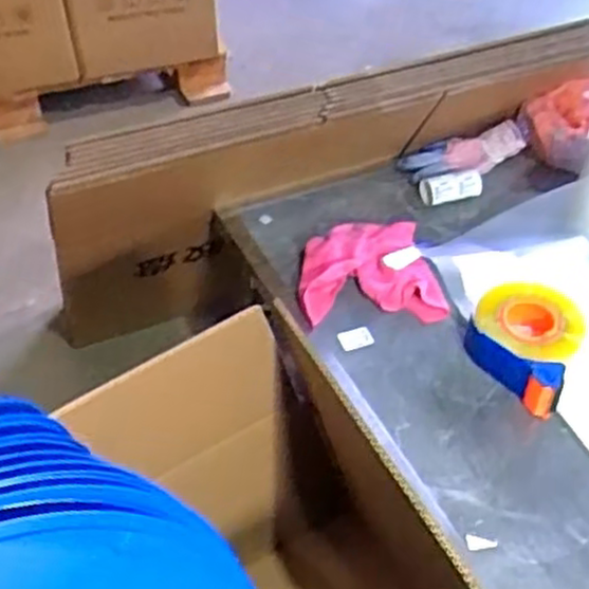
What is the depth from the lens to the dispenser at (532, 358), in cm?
102.5
